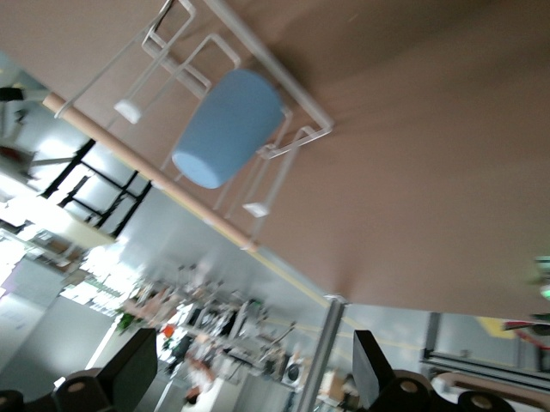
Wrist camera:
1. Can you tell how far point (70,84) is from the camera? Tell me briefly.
Around 22.3 inches.
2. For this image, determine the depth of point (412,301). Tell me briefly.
31.5 inches from the camera.
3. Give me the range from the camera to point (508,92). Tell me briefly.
Roughly 11.8 inches from the viewpoint.
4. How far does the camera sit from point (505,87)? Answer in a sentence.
Point (505,87) sits about 11.6 inches away.
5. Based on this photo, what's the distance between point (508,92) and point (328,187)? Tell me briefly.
approx 10.8 inches
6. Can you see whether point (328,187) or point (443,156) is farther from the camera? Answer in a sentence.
Point (328,187) lies farther out.
